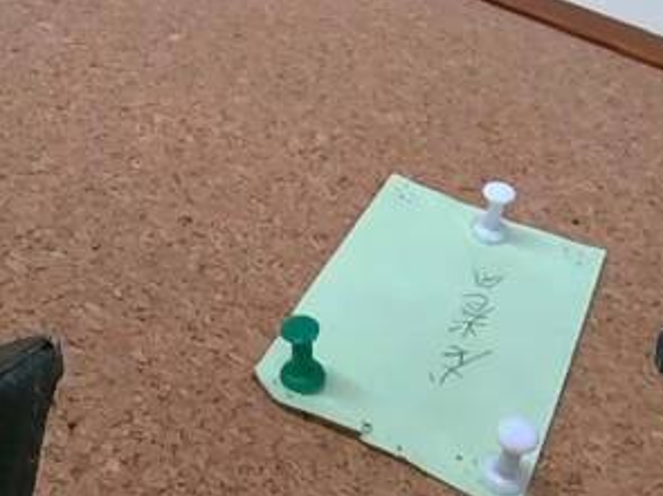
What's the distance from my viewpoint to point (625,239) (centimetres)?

20.6 cm

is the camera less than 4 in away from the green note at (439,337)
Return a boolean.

false

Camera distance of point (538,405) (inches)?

6.3 in

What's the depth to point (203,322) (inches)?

6.5 in

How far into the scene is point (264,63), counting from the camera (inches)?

9.7 in

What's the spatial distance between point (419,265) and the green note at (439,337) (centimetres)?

2.2 cm

